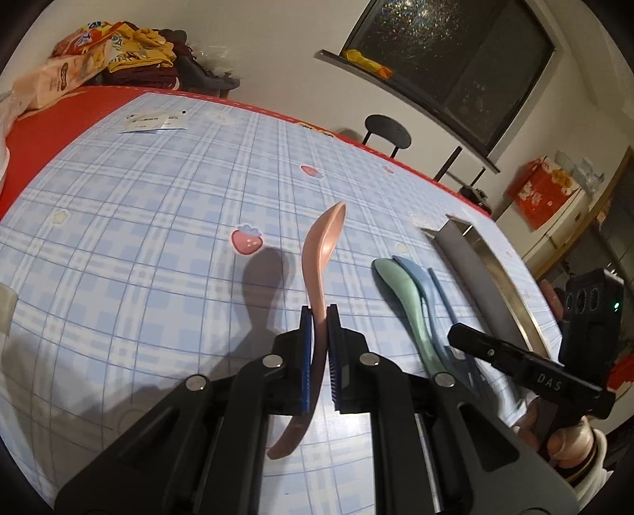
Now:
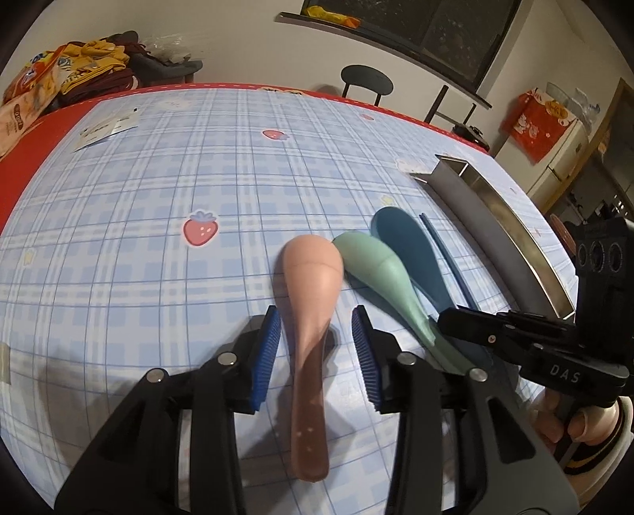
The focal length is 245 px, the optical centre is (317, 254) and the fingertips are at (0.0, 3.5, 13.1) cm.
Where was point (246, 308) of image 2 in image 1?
[284, 315]
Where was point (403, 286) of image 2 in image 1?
[415, 303]
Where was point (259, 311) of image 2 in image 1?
[295, 320]
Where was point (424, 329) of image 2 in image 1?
[426, 346]
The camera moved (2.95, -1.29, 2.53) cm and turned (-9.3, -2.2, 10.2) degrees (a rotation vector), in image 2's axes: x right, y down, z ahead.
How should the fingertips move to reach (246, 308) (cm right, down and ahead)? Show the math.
In image 1: (284, 315)
Lens distortion: small
With the camera's turn undone = (284, 315) rotated by (9.3, 2.2, -10.2) degrees = (302, 278)
Disparity in x = 302 - 246 = 56 px
Pixels from centre = 302 - 317 = -15 px
Depth = (focal length * move right - pixels from centre * move ahead) / disparity = (245 * 2.95 - (-15) * 2.53) / 56 = (722.75 - (-37.95)) / 56 = 760.7 / 56 = 13.6 cm
Right of the camera ~ -4.1 cm
Down from the camera ~ 3.1 cm
Offset = (right, down, depth) - fingertips = (-4.1, 3.1, 13.6) - (0.0, 3.5, 13.1) = (-4.1, -0.4, 0.5) cm
Between the fingers? maybe
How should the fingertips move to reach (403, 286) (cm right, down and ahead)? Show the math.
In image 1: (415, 303)
Lens distortion: too large to triangulate
Depth by eye ~ 14.7 cm
Right of the camera ~ 5.5 cm
Down from the camera ~ 2.0 cm
Offset = (right, down, depth) - fingertips = (5.5, 2.0, 14.7) - (0.0, 3.5, 13.1) = (5.5, -1.5, 1.6) cm
Between the fingers? no
